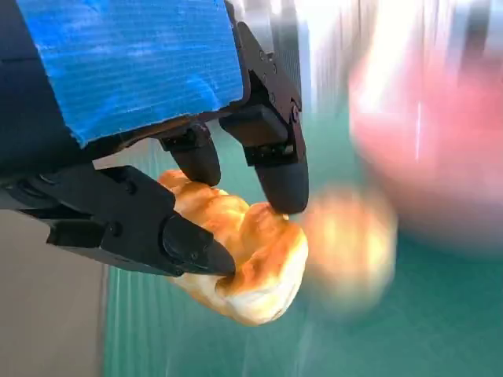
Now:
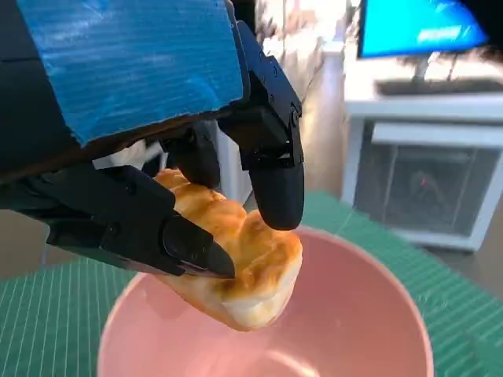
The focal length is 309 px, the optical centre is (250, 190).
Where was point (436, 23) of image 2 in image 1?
out of view
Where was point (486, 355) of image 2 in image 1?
out of view
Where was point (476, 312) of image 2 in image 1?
out of view
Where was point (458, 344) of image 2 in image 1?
out of view
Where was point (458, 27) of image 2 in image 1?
out of view
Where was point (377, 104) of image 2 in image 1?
out of view
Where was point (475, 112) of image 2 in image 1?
out of view
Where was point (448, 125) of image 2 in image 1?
out of view
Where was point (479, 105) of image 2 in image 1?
out of view
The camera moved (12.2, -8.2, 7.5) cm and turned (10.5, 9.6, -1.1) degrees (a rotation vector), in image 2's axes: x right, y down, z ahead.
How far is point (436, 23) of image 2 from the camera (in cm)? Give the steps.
Same point in image 1: out of view, so can't triangulate
Depth ≈ 92.8 cm
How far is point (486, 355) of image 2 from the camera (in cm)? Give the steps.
Same point in image 1: out of view, so can't triangulate
Depth ≈ 26.4 cm
